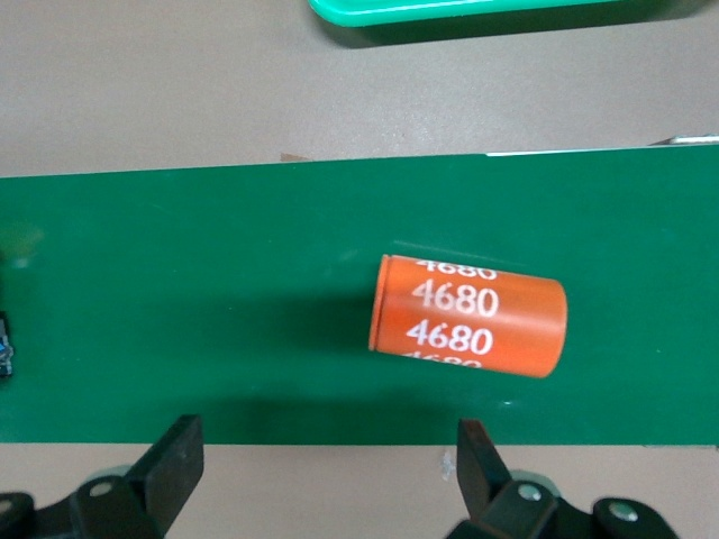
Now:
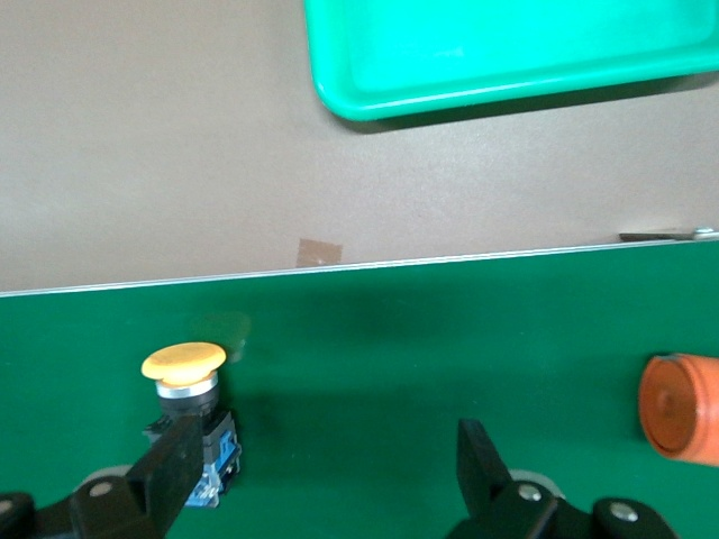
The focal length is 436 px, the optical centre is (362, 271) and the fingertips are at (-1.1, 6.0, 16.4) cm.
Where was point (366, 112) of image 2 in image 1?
[355, 18]
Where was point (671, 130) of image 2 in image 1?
[653, 58]
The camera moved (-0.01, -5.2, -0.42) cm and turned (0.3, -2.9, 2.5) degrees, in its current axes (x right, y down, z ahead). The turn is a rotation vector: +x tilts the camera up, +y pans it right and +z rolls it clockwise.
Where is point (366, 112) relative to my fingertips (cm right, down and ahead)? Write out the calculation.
Same point in image 1: (355, 18)
Lens distortion: small
Corrected for the turn = (355, 18) rotated by (-0.3, 2.9, -2.5) degrees = (366, 21)
Shift in y = 21 - 112 = -91 px
Pixels from centre = 21 - 271 = -250 px
Depth = (focal length · move down - pixels from centre · move ahead) / shift = (436 · (-5.2) - (-250) · (-0.42)) / (-91) = (-2267.2 - 105) / (-91) = -2372.2 / (-91) = 26.1 cm
Right of the camera = (x - centre x) · depth / focal length = (366 - 362) · 26.1 / 436 = 0.2 cm
Down from the camera = (y - centre y) · depth / focal length = (112 - 271) · 26.1 / 436 = -9.5 cm
Offset = (right, down, depth) - fingertips = (0.2, -9.5, 26.1) - (-1.1, 6.0, 16.4) = (1.3, -15.5, 9.7) cm
If I closed now, would that point be between the fingertips? no
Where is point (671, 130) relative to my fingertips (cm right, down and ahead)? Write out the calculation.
Same point in image 1: (653, 58)
Lens distortion: small
Corrected for the turn = (653, 58) rotated by (-0.3, 2.9, -2.5) degrees = (675, 40)
Shift in y = 40 - 130 = -90 px
Pixels from centre = 40 - 271 = -231 px
Depth = (focal length · move down - pixels from centre · move ahead) / shift = (436 · (-5.2) - (-231) · (-0.42)) / (-90) = (-2267.2 - 97.02) / (-90) = -2364.22 / (-90) = 26.3 cm
Right of the camera ≈ 18.9 cm
Down from the camera ≈ -8.6 cm
Offset = (right, down, depth) - fingertips = (18.9, -8.6, 26.3) - (-1.1, 6.0, 16.4) = (20.0, -14.6, 9.9) cm
If I closed now, would that point be between the fingertips? no
